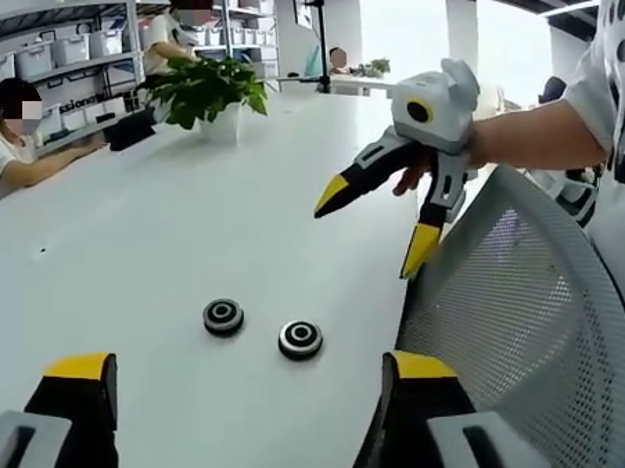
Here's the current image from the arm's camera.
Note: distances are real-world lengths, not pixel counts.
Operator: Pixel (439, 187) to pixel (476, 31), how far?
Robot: It's about 221.6 inches.
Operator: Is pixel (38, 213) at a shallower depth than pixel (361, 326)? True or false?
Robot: false
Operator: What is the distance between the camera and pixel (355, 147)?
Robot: Approximately 32.0 inches.
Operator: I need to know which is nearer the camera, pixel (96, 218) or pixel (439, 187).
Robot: Pixel (439, 187) is closest.
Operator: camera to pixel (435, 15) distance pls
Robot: I'd say 148.8 inches.
